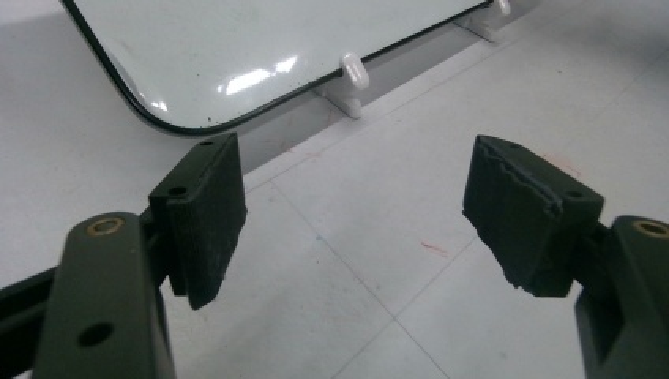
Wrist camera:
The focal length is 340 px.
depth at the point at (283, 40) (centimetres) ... 18.0
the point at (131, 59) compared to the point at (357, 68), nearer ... point at (131, 59)
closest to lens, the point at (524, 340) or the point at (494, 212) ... point at (494, 212)
